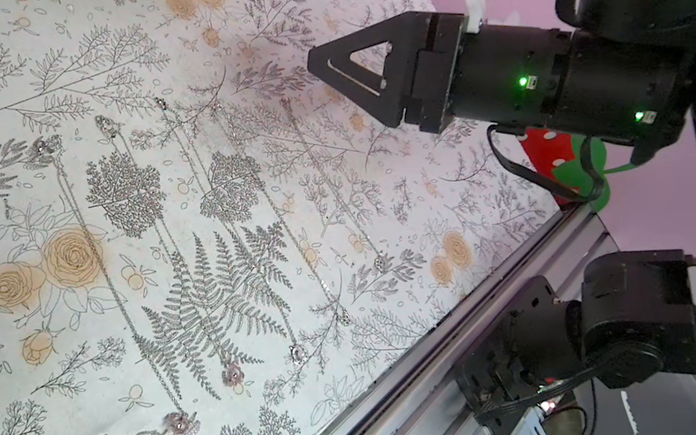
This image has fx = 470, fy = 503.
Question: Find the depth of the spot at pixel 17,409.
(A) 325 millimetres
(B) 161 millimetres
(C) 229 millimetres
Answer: (C)

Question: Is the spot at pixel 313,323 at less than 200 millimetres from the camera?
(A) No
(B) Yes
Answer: (A)

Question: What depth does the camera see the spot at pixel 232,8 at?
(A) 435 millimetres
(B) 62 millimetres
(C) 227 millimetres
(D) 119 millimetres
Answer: (A)

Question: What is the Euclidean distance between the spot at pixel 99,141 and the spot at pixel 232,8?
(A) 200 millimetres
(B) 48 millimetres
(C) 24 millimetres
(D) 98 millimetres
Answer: (A)

